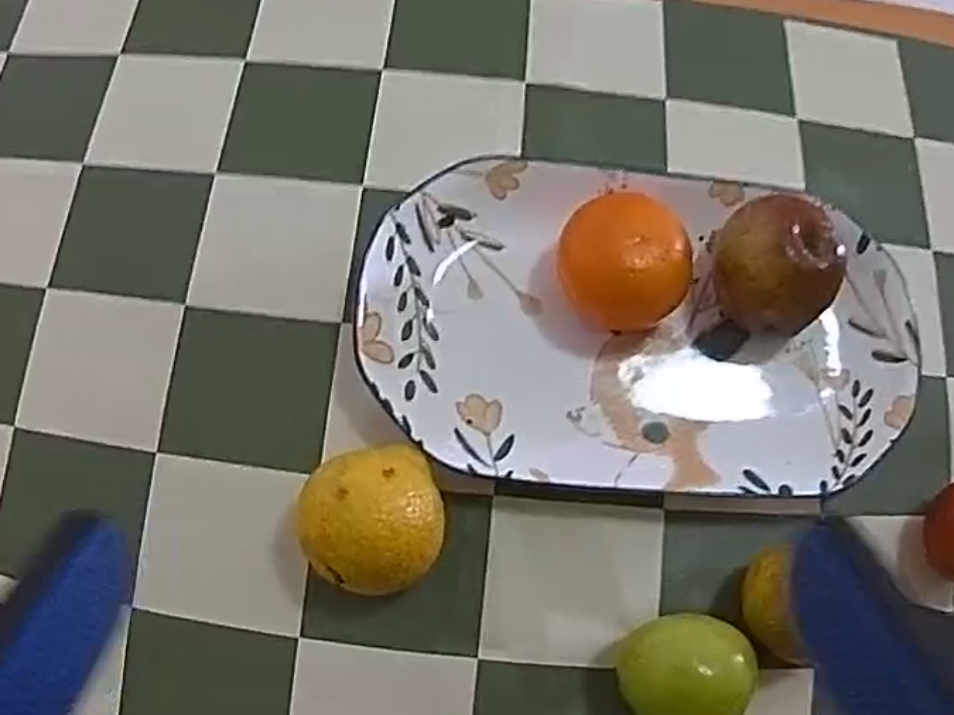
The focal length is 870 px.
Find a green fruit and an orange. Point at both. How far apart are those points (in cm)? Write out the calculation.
Green fruit: pixel (683, 671), depth ≈ 31.5 cm
Orange: pixel (621, 257), depth ≈ 37.6 cm
Gap in the image plane ≈ 16.9 cm
Depth gap = 37.6 - 31.5 = 6.1 cm
Distance = sqrt(gap in the image plane^2 + depth gap^2) = sqrt(16.9^2 + 6.1^2) = 18.0 cm
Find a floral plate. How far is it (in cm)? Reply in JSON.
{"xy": [479, 359], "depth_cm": 40.6}
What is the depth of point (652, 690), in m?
0.316
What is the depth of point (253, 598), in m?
0.367
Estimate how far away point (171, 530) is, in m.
0.378
